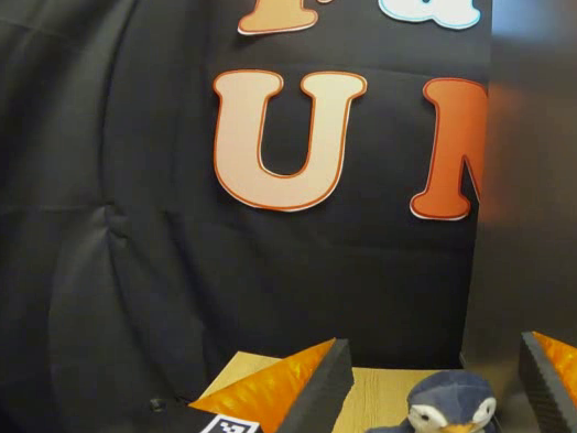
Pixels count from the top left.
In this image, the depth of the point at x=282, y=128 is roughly 696 millimetres.
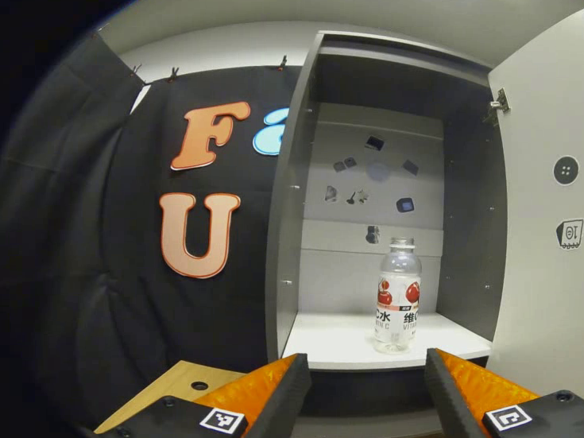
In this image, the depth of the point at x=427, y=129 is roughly 633 millimetres.
